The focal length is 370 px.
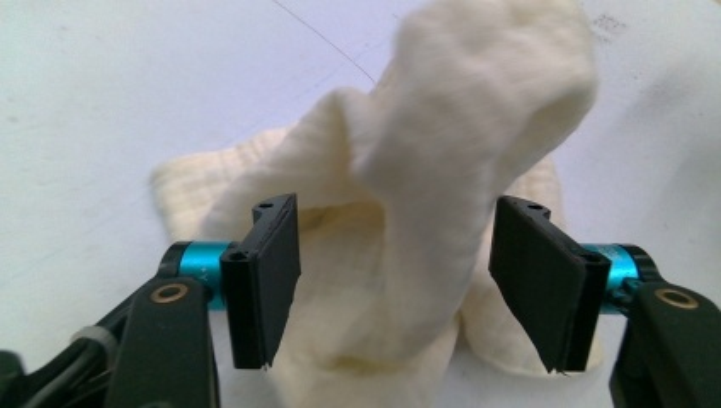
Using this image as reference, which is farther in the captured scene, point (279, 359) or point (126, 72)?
point (126, 72)

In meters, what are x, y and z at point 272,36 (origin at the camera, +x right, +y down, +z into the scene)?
(-0.053, -0.101, 0.221)

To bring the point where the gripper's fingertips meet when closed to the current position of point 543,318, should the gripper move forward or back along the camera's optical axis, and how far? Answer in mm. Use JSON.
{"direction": "back", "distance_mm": 34}

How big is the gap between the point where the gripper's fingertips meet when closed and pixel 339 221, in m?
0.047

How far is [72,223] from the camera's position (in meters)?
0.149

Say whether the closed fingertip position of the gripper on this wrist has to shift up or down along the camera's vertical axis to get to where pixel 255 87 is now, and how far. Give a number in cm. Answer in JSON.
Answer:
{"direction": "up", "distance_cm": 7.0}

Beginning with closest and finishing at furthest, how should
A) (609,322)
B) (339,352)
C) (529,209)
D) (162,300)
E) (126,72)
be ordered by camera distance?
(162,300), (529,209), (339,352), (609,322), (126,72)

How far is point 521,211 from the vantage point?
92 millimetres

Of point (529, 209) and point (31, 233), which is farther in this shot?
point (31, 233)

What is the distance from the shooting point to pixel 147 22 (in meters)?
0.210

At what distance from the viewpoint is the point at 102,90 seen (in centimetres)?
18.3

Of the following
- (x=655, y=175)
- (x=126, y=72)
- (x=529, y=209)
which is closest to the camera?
(x=529, y=209)

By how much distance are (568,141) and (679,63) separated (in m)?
0.146

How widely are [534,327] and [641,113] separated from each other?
0.232 m

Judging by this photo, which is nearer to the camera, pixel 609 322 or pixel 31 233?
pixel 31 233

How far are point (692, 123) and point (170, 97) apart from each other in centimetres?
32.2

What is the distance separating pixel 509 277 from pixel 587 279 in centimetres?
2.7

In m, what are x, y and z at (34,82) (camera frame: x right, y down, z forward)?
(-0.159, -0.059, 0.179)

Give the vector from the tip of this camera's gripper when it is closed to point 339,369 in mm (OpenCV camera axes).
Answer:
(-18, 54, 23)

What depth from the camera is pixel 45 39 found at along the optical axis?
192mm

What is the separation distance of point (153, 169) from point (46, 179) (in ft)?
0.138

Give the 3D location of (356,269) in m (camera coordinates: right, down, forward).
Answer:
(-0.002, 0.026, 0.148)

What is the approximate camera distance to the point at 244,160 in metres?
0.176

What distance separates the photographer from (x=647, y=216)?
0.198 m

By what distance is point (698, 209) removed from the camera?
20.6 cm

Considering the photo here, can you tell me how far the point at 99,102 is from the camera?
17.9cm
